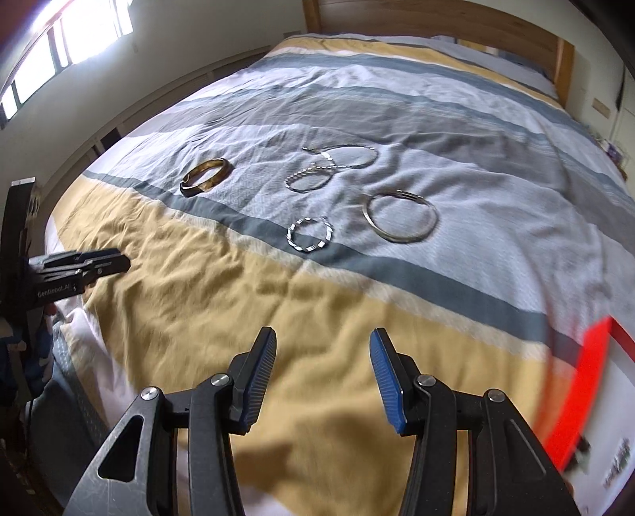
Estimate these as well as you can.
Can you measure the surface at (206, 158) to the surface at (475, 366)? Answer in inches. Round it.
That's roughly 16 in.

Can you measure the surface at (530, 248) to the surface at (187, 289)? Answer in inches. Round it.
That's roughly 12 in.

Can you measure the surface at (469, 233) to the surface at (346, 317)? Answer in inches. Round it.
That's roughly 5 in.

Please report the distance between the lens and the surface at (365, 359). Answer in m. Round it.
About 0.15 m from the camera.

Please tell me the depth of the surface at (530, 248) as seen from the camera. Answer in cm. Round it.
The camera is 17 cm from the surface at (530, 248).

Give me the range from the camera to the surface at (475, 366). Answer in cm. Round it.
13 cm.

